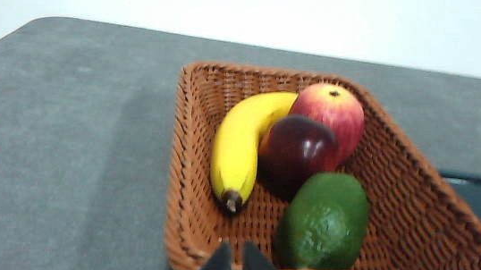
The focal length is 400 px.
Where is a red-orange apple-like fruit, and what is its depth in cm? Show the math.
Position in the image: (331, 114)
Edge pixels: (306, 87), (358, 142)
Span in pixels = √((358 − 306)² + (142 − 87)²) = 76 px
Actual span ≈ 6.7 cm
Distance from the camera = focal length × actual span / span in pixels = 400 × 6.7 / 76 = 35.3 cm
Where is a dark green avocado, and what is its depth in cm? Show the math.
Position in the image: (324, 223)
Edge pixels: (282, 215), (365, 229)
Span in pixels = √((365 − 282)² + (229 − 215)²) = 84 px
Actual span ≈ 5.1 cm
Distance from the camera = focal length × actual span / span in pixels = 400 × 5.1 / 84 = 24.3 cm
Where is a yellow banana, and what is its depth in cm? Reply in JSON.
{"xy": [244, 143], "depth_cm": 32.0}
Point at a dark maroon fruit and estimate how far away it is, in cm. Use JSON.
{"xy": [295, 147], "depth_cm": 30.7}
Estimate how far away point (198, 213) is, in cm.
25.5
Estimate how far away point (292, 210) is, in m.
0.26
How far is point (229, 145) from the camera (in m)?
0.32
